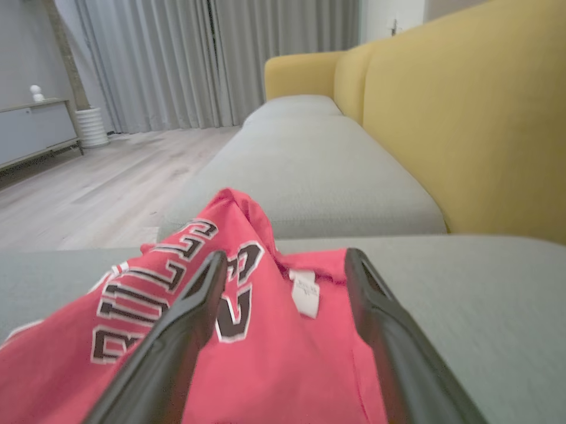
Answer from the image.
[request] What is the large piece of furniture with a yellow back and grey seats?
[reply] A sofa
[request] Estimate depth: the white label near x=305, y=294. In feet, please. Format: JSON
[reply] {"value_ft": 0.8}
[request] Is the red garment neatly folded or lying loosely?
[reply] It is lying loosely and crumpled.
[request] Estimate the distance that separates point x=200, y=79 and the white label near x=305, y=294. In feet, please. Format: JSON
[reply] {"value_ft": 11.9}
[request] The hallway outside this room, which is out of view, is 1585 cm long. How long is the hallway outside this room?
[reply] 1585 cm
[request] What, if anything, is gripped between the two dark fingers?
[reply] Nothing clearly gripped
